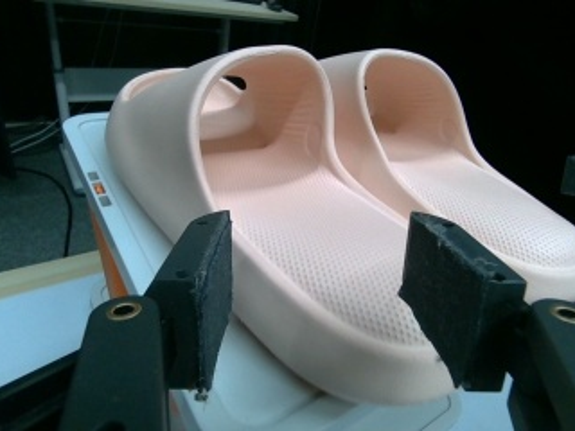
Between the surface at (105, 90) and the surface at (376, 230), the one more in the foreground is the surface at (376, 230).
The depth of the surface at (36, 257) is 51 inches.
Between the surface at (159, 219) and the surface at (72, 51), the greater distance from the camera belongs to the surface at (72, 51).
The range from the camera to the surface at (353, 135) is 8 inches.
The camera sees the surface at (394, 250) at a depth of 6 inches.
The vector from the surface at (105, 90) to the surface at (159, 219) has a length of 74 inches.
